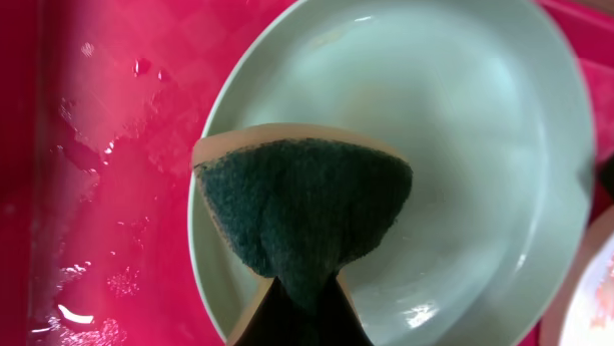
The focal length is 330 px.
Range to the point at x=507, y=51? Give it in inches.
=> 5.9
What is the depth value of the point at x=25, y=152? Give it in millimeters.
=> 105
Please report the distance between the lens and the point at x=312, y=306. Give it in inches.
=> 3.1
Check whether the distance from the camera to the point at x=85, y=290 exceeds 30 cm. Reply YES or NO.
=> NO
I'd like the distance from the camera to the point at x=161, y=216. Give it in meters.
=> 0.123
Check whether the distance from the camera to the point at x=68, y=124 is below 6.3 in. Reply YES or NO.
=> YES
